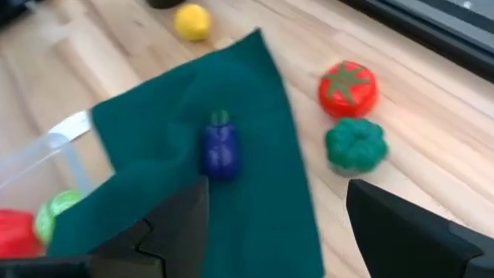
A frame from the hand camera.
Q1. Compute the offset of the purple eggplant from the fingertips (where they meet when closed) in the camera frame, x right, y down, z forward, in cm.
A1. [-2.9, 0.2, 18.4]

